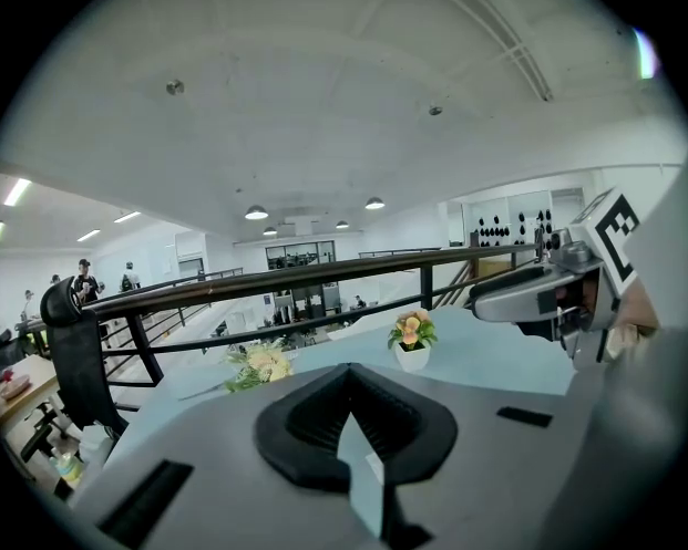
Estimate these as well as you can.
For point column 259, row 278 versus point column 281, row 244, the deeper object is point column 281, row 244.
Between point column 381, row 144 and point column 289, row 275, the greater distance from the camera belongs to point column 381, row 144.
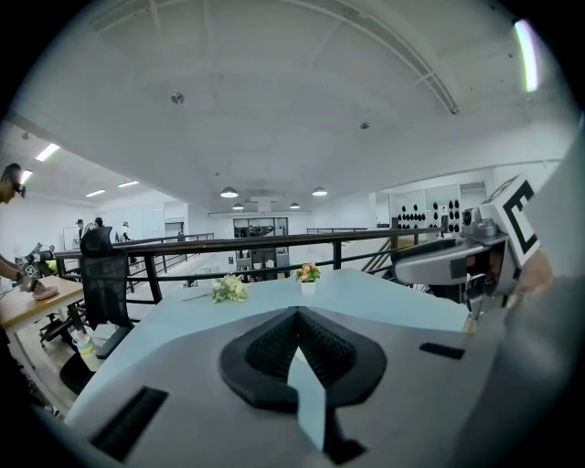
For point column 253, row 137 versus point column 303, row 151, the deeper object is point column 303, row 151.
Between point column 400, row 190 and point column 384, row 156, the greater distance from the camera belongs to point column 400, row 190.
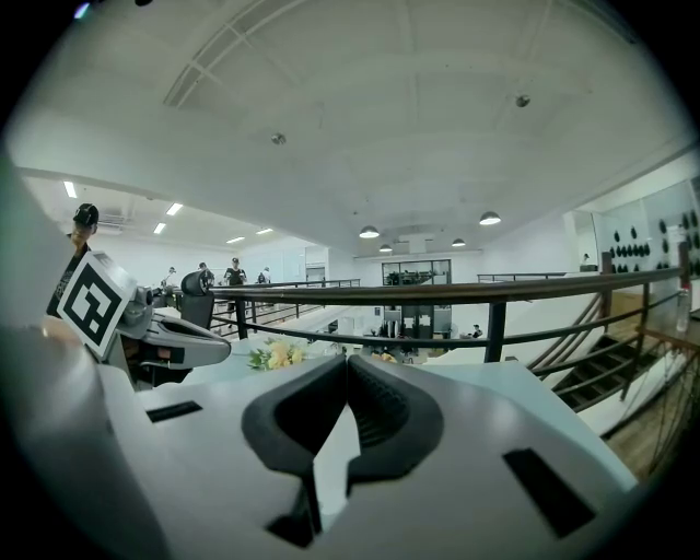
For point column 315, row 195 versus point column 268, row 133, the deeper object is point column 315, row 195.
Between point column 209, row 232 and point column 382, row 313, the greater distance from the camera belongs to point column 382, row 313.
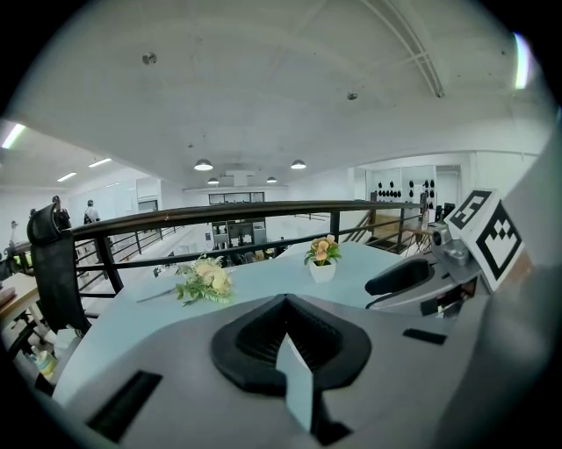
For point column 322, row 239 versus point column 202, row 117, the deeper object is point column 202, row 117.
Between point column 375, row 126 and point column 356, row 147, the greater distance from the camera belongs to point column 356, row 147.
